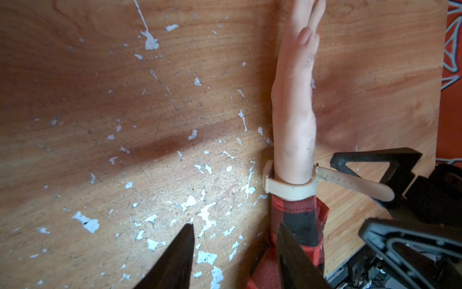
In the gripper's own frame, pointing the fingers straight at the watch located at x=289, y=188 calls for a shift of 5.5 cm to the right and 2.3 cm down.
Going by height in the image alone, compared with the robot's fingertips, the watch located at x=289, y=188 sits higher.
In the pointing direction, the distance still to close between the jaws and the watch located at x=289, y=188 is 6.0 cm.
